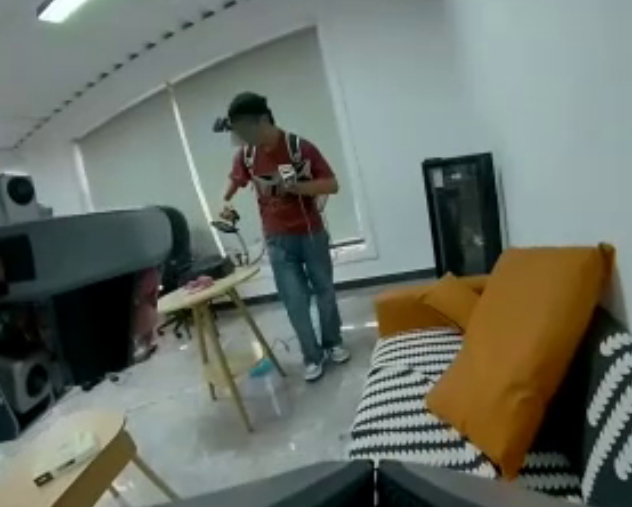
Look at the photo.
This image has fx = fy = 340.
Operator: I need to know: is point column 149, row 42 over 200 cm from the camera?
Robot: yes
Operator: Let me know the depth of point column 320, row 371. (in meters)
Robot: 1.923 m
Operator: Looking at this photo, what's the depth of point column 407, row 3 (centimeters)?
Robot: 250.4 cm
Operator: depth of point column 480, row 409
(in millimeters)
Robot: 609 mm
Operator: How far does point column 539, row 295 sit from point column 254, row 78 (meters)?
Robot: 3.327 m
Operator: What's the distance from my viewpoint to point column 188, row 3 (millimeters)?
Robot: 2724 mm
